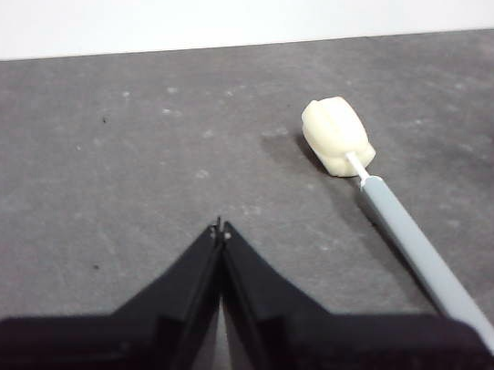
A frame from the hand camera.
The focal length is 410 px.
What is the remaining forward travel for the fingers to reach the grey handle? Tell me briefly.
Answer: About 0.105 m along the axis.
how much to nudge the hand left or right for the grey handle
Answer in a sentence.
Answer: It comes to 0.142 m to the right.
